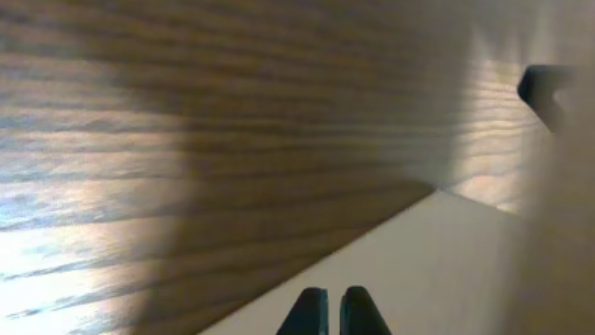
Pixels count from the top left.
Is point (x=485, y=138) more remote from the camera than point (x=450, y=133)? (yes/no) yes
Is point (x=64, y=157) more remote from the camera than point (x=345, y=82)? (yes/no) no
Is point (x=529, y=2) more remote from the camera than point (x=408, y=80)? (yes/no) yes
